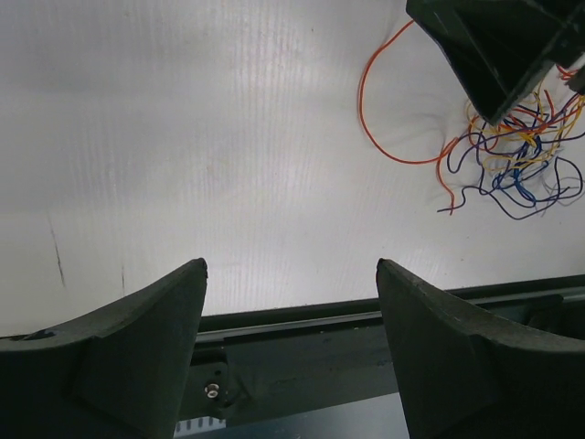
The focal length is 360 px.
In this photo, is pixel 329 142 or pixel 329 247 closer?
pixel 329 142

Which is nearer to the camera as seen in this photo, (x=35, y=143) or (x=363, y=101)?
(x=35, y=143)

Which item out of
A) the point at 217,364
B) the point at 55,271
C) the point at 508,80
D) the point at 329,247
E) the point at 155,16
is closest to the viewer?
the point at 508,80

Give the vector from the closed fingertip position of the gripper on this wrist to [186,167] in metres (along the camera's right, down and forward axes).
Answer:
(-0.073, -0.057, 0.099)

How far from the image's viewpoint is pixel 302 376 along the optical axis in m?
0.394

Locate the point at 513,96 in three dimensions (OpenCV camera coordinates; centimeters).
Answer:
(9.6, -5.7, 15.6)

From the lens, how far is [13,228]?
0.232m

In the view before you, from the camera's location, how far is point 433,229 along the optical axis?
1.156ft

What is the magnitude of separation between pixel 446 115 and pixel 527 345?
0.886ft

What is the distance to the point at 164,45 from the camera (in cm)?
20.9

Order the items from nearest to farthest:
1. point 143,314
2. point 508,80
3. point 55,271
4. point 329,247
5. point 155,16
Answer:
point 143,314
point 508,80
point 155,16
point 55,271
point 329,247

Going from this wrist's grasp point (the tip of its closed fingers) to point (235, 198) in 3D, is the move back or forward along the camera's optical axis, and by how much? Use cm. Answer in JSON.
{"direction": "forward", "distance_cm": 12.1}

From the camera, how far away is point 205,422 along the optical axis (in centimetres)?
37.9

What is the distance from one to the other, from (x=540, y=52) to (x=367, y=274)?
247mm

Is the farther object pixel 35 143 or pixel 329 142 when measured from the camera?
pixel 329 142

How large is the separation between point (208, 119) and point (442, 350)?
0.204 m

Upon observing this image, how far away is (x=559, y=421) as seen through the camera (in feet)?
0.171

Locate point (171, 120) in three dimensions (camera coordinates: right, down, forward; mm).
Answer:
(-80, -68, 230)

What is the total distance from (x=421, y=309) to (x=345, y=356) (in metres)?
0.329

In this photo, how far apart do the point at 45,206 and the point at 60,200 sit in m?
0.010

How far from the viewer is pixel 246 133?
250 mm

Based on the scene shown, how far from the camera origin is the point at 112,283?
0.898 ft

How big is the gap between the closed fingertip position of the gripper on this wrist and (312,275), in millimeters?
187

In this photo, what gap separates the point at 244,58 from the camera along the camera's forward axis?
226 millimetres

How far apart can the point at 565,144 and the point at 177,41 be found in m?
0.368

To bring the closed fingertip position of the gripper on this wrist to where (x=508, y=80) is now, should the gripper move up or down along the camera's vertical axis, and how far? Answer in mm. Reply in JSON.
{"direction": "up", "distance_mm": 80}

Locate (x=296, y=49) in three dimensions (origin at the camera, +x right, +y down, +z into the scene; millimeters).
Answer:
(1, -114, 233)
